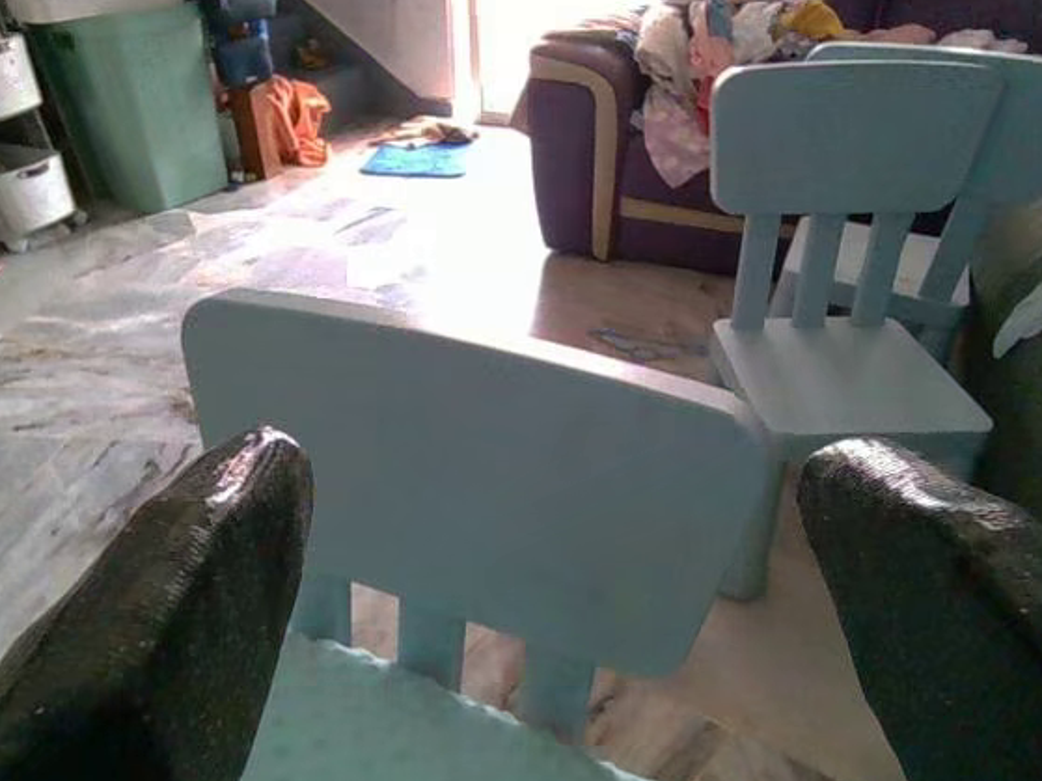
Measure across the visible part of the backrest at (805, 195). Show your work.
Physical size ~ 34.9 cm
Edges: (712, 195), (953, 195)
Size in the image = 953 - 712 = 241 px
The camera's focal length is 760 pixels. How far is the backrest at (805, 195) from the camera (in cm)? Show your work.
Depth = focal length * physical size / size in the image = 760 * 34.9 / 241 = 110.1 cm
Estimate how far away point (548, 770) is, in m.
0.43
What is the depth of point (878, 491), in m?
0.09
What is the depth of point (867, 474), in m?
0.09
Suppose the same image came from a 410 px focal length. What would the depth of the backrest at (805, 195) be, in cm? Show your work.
Depth = focal length * physical size / size in the image = 410 * 34.9 / 241 = 59.4 cm
